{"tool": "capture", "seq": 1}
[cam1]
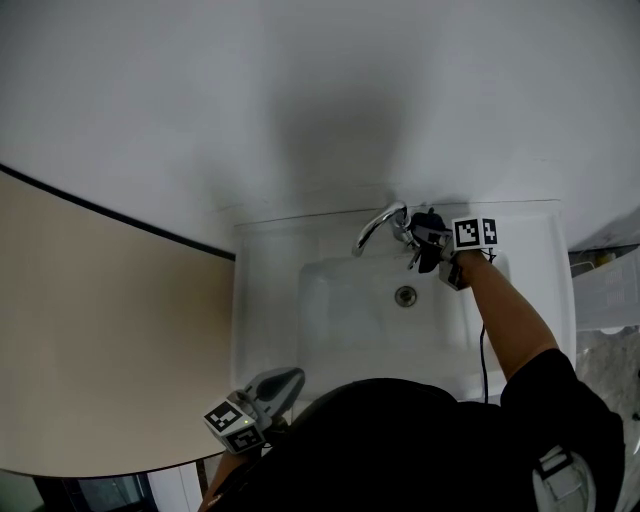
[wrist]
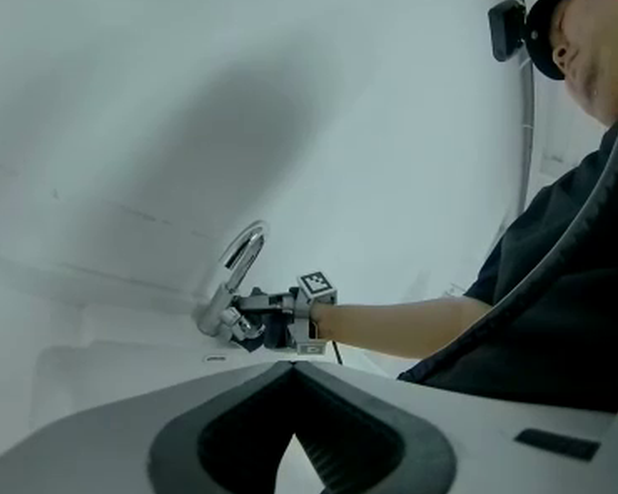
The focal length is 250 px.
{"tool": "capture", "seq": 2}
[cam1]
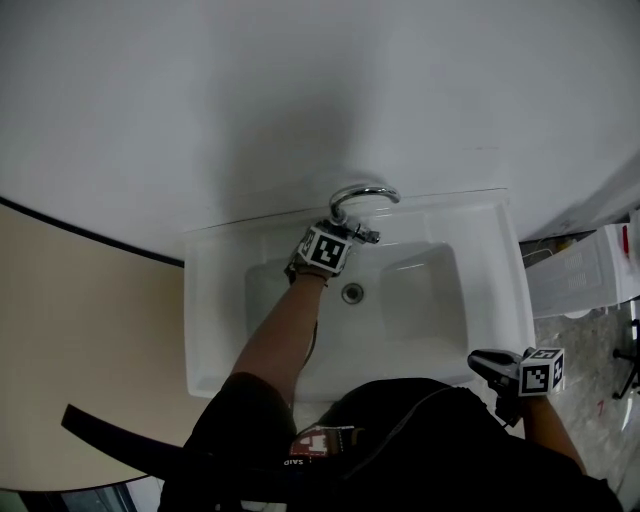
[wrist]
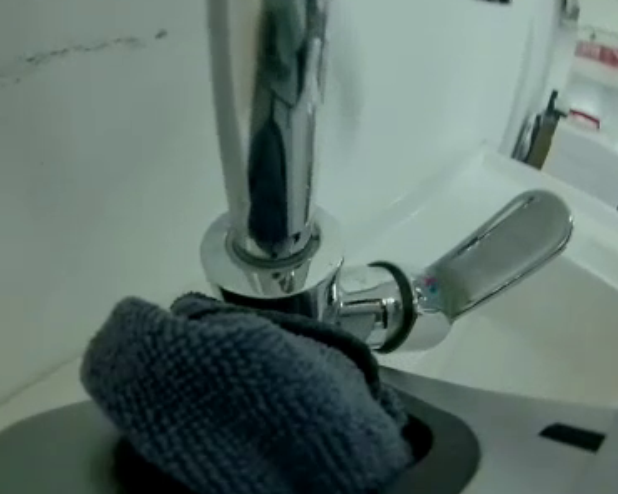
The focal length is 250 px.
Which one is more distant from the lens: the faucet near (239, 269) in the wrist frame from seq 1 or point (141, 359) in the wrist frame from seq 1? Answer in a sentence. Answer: Of the faucet near (239, 269) in the wrist frame from seq 1 and point (141, 359) in the wrist frame from seq 1, the one with the larger depth is the faucet near (239, 269) in the wrist frame from seq 1.
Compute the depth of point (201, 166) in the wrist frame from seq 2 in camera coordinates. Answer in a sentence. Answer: Point (201, 166) in the wrist frame from seq 2 lies at roughly 10.4 centimetres from the camera.
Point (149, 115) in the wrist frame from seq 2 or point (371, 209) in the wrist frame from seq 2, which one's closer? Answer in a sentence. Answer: Of point (371, 209) in the wrist frame from seq 2 and point (149, 115) in the wrist frame from seq 2, the shallower in depth is point (149, 115) in the wrist frame from seq 2.
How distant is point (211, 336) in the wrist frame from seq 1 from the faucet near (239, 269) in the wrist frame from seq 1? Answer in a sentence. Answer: The straight-line distance between the faucet near (239, 269) in the wrist frame from seq 1 and point (211, 336) in the wrist frame from seq 1 is 16.2 centimetres.
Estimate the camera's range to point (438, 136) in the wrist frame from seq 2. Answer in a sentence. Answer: Point (438, 136) in the wrist frame from seq 2 appears at a camera distance of 27.6 centimetres.
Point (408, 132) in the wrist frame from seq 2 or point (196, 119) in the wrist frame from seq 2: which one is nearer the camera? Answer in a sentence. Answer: Between point (408, 132) in the wrist frame from seq 2 and point (196, 119) in the wrist frame from seq 2, the one closer to the camera is point (196, 119) in the wrist frame from seq 2.
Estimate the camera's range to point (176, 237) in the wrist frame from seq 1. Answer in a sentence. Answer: In camera coordinates, point (176, 237) in the wrist frame from seq 1 has a depth of 41.3 centimetres.
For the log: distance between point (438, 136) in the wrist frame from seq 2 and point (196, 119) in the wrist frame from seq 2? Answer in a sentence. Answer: The estimated distance from point (196, 119) in the wrist frame from seq 2 to point (438, 136) in the wrist frame from seq 2 is 28.7 centimetres.
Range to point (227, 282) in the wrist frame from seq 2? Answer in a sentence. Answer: Point (227, 282) in the wrist frame from seq 2 sits 9.8 centimetres from the camera.
